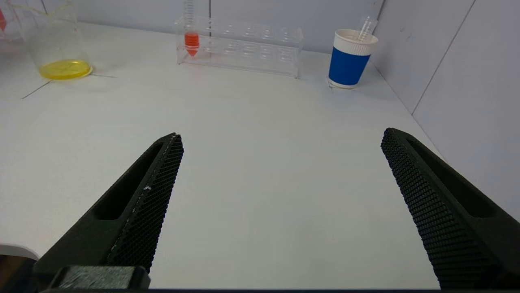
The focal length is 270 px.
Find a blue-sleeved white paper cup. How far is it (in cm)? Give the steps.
Pixel: (351, 51)
Opposite edges: (348, 88), (355, 40)
Apparent size = √((355 - 348)² + (88 - 40)²) = 49 px
Actual size ≈ 8.7 cm
Distance from the camera = focal length · actual size / apparent size = 270 · 8.7 / 49 = 47.9 cm
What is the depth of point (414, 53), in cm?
46.2
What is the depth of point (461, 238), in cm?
7.5
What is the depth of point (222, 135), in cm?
35.0
